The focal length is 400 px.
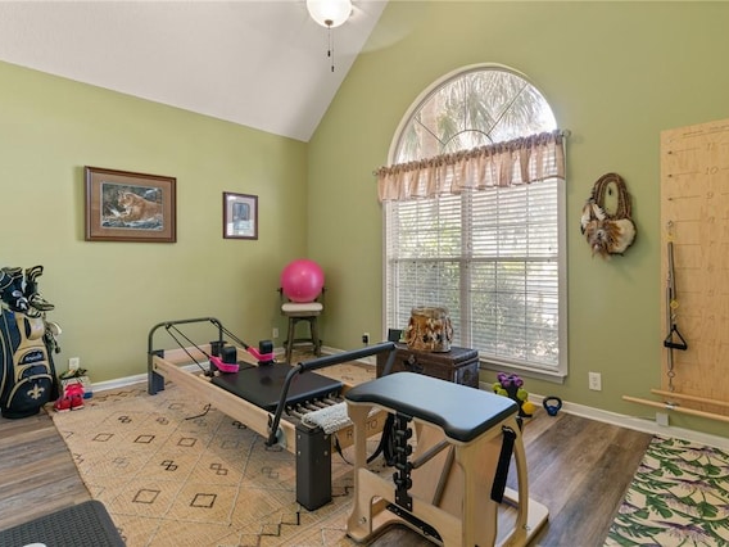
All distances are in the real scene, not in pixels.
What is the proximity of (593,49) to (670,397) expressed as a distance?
256 centimetres

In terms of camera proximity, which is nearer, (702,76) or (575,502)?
(575,502)

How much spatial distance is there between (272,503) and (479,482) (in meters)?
1.06

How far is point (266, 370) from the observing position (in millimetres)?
3218

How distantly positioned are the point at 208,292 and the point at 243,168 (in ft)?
4.99

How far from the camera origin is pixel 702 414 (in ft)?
8.07

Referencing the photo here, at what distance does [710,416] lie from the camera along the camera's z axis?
7.96 feet

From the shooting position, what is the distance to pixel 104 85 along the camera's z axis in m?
3.83

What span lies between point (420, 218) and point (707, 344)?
2548 mm

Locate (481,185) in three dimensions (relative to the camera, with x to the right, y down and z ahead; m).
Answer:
(1.04, -0.78, 3.46)

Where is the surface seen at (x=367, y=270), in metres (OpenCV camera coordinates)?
(0.04, -0.04, 4.63)

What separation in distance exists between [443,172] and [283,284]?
219cm

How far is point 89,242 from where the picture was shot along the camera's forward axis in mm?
3803

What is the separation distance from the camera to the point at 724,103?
239 centimetres

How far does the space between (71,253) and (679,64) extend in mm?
5011

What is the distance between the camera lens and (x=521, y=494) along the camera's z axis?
1.65 meters

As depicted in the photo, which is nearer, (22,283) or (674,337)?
(674,337)

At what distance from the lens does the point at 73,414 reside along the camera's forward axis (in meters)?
3.27

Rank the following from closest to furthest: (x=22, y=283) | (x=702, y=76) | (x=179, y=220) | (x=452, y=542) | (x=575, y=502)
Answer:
1. (x=452, y=542)
2. (x=575, y=502)
3. (x=702, y=76)
4. (x=22, y=283)
5. (x=179, y=220)

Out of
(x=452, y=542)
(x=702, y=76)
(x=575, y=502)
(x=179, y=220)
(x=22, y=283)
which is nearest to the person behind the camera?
(x=452, y=542)

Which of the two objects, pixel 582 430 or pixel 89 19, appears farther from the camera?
pixel 89 19

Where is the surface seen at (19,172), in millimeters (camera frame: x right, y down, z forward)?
(-2865, -840, 3452)

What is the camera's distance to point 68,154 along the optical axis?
3678 millimetres
